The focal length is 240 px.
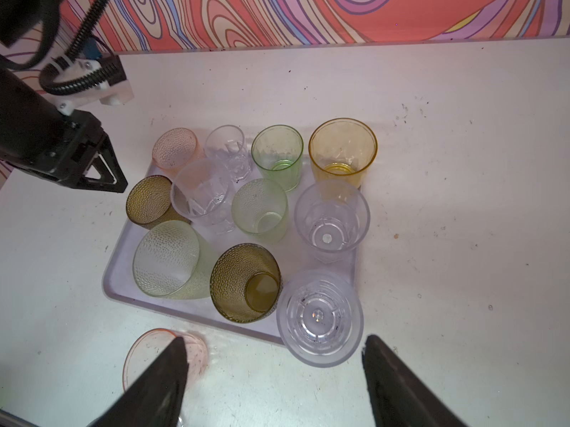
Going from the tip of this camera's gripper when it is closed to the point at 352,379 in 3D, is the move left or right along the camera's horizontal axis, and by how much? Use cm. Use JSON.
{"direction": "right", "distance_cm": 8.5}

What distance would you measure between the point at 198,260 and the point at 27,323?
0.369 meters

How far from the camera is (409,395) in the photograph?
66 millimetres

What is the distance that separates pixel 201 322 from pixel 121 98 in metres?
0.288

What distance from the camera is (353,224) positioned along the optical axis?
32.5 cm

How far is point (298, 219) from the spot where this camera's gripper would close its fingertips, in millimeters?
197

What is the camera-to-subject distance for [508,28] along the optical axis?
47.4 cm

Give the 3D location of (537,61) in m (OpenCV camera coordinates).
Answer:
(0.426, -0.241, 0.433)

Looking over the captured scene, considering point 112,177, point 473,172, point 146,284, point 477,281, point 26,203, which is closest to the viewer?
point 146,284

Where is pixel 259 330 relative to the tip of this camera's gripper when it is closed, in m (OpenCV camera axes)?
(-0.029, 0.097, 0.226)

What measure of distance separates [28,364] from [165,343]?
26.3 cm

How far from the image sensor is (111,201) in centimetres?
43.4

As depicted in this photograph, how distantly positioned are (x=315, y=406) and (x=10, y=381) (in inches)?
17.63

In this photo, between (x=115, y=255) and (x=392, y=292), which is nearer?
(x=392, y=292)

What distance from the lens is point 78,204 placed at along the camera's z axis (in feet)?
1.452

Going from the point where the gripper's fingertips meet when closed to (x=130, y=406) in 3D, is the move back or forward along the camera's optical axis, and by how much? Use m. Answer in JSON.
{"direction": "back", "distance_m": 0.034}

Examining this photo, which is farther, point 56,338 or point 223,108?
point 223,108

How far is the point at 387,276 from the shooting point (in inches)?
12.99

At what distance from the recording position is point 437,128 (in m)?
0.407

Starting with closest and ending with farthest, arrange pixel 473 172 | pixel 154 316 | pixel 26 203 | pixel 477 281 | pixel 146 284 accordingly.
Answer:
pixel 146 284 < pixel 477 281 < pixel 154 316 < pixel 473 172 < pixel 26 203

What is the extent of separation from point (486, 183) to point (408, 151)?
4.38 inches

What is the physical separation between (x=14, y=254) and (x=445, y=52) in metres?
0.882

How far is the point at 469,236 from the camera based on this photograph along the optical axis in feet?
1.108

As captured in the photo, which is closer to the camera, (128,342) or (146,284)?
(146,284)

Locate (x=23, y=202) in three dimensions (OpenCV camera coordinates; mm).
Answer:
(-540, -22, 463)

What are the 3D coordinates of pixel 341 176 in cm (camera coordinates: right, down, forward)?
(6.5, -4.1, 28.7)

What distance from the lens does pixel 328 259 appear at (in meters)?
0.324
